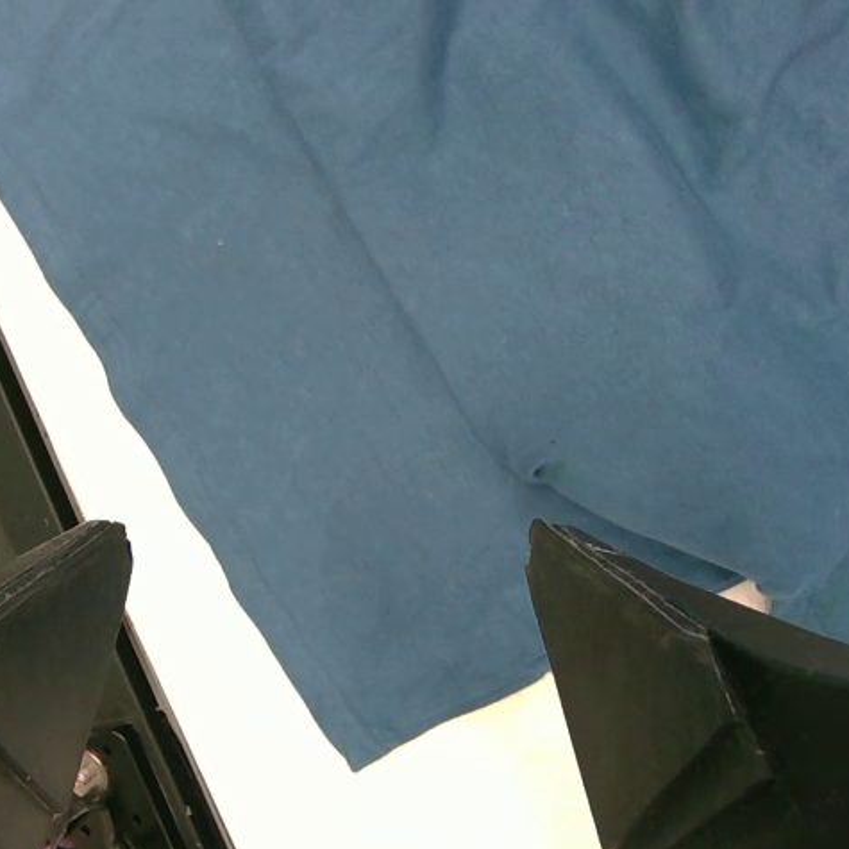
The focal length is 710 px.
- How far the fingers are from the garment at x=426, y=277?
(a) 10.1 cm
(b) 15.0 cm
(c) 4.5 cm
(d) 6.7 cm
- (b)
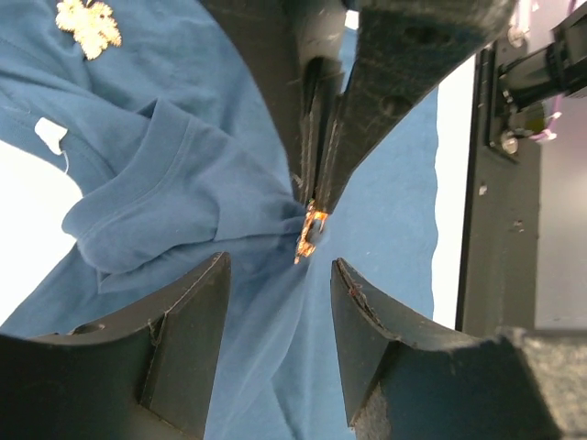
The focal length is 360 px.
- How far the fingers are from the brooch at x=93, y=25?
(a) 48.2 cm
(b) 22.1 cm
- (b)
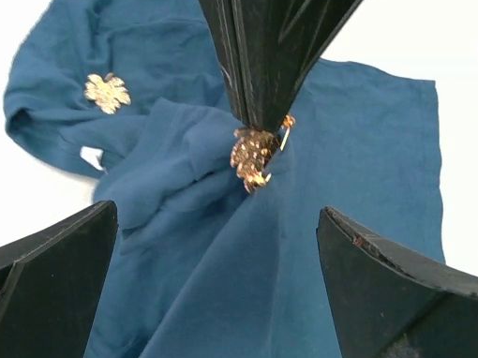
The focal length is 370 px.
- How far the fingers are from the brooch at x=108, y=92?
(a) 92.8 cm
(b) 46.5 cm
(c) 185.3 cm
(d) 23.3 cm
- (d)
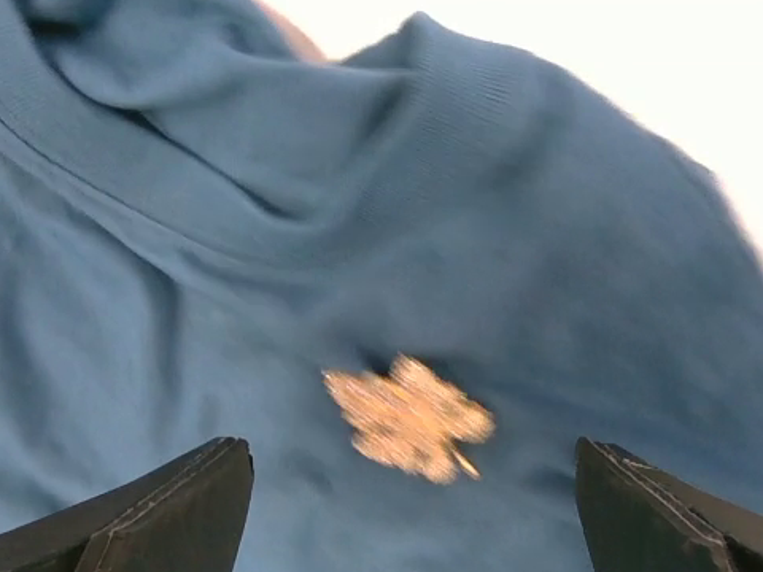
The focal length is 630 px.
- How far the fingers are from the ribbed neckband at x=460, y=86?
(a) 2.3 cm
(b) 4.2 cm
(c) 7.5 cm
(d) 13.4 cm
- (c)
